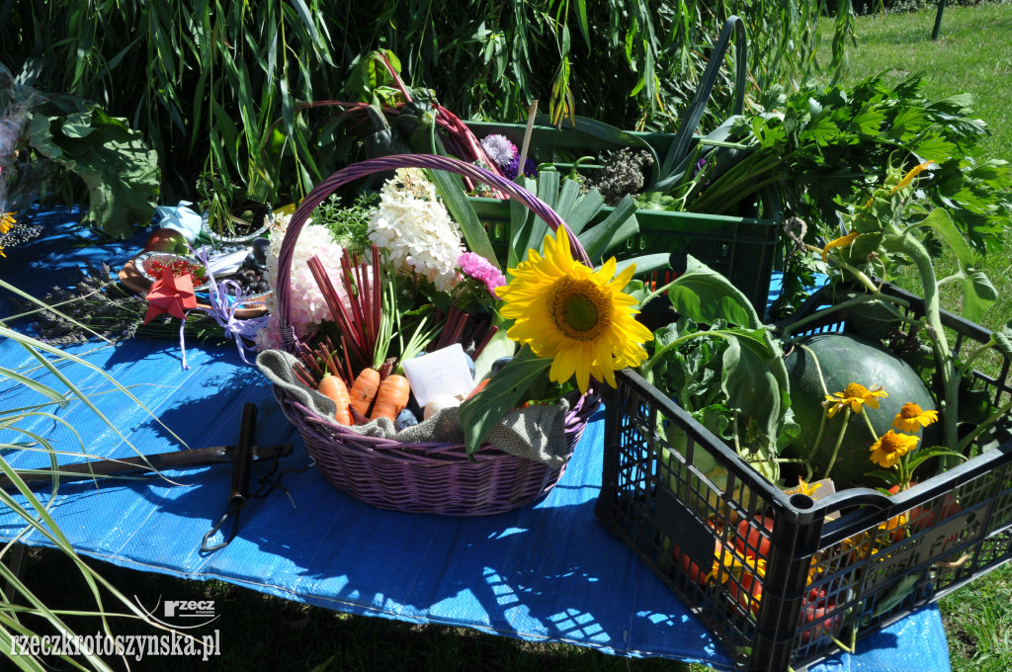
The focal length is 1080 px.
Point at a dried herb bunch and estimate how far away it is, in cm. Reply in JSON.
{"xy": [104, 312], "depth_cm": 180.7}
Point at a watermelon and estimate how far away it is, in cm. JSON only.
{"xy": [838, 376], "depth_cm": 133.4}
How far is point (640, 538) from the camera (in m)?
1.336
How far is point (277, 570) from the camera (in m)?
1.323
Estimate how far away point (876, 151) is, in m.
1.494
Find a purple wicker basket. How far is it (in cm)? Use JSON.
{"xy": [420, 461], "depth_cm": 128.3}
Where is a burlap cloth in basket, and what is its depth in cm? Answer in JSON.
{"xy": [445, 423], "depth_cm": 127.7}
